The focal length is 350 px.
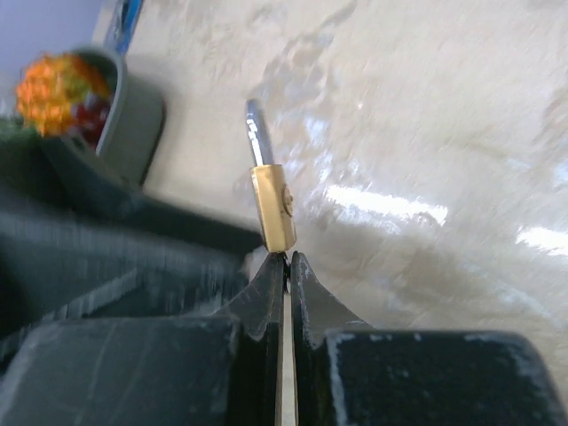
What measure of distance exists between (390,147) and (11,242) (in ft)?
0.62

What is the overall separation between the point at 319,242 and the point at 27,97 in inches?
16.32

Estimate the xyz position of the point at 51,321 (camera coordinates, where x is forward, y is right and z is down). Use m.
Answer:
(0.117, -0.081, 0.035)

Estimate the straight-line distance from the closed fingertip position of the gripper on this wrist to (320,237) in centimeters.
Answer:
8.6

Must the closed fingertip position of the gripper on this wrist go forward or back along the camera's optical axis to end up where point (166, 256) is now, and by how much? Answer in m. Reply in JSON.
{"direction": "back", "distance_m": 0.032}

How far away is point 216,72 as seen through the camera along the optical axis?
35.0 cm

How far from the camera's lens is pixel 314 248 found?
233mm

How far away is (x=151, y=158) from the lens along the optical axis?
0.39 metres

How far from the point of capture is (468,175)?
0.18 metres

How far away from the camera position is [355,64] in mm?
244

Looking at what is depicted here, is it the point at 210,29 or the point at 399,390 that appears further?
the point at 210,29

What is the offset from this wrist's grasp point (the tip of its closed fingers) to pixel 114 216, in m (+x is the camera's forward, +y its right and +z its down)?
(0.023, -0.087, -0.019)

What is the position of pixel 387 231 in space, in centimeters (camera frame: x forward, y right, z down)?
(20.4, 5.6, 0.7)

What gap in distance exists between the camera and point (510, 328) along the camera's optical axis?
158mm

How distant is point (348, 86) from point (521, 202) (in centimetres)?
13.5

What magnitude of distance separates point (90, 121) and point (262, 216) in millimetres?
341

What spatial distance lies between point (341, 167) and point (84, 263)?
16.4 cm

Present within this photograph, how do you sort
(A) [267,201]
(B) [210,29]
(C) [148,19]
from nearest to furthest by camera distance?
(A) [267,201], (B) [210,29], (C) [148,19]

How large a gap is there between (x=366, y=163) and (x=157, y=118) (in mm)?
262

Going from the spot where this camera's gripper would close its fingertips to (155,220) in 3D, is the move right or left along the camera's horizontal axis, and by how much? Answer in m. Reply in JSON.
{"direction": "left", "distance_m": 0.065}

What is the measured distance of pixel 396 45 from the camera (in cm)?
22.6

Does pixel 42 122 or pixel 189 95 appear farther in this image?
pixel 42 122

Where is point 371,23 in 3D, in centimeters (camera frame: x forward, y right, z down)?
(24.2, 5.6, -13.6)

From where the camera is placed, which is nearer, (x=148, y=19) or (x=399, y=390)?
(x=399, y=390)

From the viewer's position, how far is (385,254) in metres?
0.20

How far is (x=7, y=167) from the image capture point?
0.15m

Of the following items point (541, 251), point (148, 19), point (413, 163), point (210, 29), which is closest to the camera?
point (541, 251)
